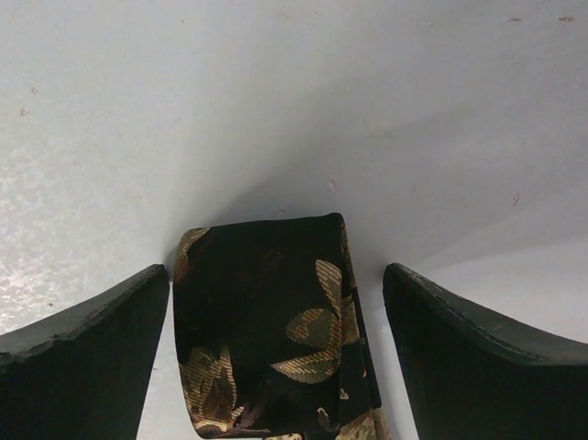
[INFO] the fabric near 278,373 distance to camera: 104 mm
